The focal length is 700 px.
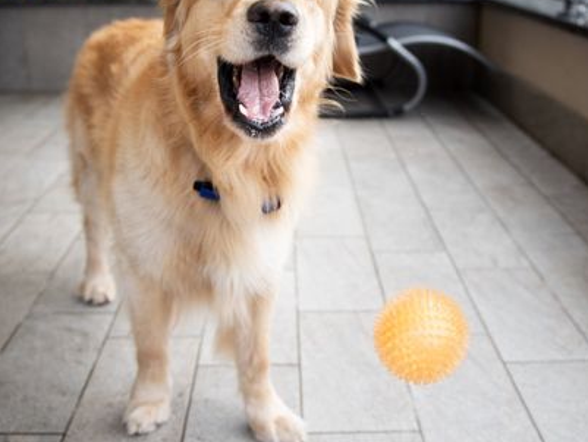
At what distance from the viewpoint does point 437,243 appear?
3090 millimetres

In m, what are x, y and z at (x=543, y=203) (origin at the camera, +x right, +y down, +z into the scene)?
(1.26, -0.09, 3.51)

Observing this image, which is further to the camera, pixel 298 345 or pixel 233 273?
pixel 298 345

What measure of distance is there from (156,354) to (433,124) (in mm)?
3392

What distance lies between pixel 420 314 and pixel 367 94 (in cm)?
385

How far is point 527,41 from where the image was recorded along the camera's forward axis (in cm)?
468

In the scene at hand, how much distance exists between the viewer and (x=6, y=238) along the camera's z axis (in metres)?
3.11

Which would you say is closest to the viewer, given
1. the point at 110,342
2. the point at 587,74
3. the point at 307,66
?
the point at 307,66

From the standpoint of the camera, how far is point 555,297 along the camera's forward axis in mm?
2640

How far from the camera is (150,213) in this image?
1781 millimetres

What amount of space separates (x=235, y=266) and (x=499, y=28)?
13.6ft

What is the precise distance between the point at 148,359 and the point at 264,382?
33 centimetres

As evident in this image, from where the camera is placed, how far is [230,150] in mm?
1756

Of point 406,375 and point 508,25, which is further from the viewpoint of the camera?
point 508,25

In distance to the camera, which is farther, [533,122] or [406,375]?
[533,122]

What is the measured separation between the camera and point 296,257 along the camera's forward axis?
9.78 ft

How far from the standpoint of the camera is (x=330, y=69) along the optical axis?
6.38ft

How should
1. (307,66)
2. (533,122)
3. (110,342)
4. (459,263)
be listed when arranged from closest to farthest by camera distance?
1. (307,66)
2. (110,342)
3. (459,263)
4. (533,122)

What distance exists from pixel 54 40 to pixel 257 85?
14.8ft

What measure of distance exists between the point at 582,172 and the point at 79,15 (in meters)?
3.99

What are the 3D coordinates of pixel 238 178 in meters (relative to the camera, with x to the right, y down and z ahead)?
(-0.14, -0.11, 1.78)

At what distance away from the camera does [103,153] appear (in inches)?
86.5

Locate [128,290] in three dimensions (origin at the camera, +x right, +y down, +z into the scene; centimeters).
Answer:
(-45, 19, 193)
